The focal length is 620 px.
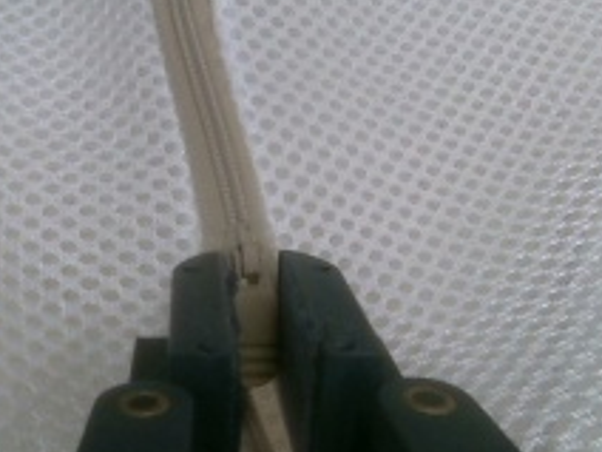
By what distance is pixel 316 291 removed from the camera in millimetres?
86

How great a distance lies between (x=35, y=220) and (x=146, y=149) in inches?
0.97

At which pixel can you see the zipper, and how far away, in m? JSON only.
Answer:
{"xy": [205, 135], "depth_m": 0.116}

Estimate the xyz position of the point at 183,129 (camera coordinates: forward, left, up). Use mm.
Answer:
(116, 23, 18)

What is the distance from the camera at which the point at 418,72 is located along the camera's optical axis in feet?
0.474

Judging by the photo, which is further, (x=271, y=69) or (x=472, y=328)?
(x=271, y=69)

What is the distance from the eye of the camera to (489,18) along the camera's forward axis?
0.158m

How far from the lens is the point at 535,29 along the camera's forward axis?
0.510 ft

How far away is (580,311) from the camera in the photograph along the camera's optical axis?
108 mm

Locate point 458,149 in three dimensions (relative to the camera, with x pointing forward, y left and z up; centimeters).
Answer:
(13.3, -3.1, 1.5)

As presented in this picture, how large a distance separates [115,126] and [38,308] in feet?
0.134

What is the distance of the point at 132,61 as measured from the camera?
12.6 centimetres

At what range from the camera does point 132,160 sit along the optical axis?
113 mm

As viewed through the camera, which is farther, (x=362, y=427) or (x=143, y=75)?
(x=143, y=75)

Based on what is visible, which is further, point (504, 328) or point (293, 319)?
point (504, 328)

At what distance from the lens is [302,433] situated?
0.079 metres

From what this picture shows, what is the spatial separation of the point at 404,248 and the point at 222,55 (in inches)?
2.12
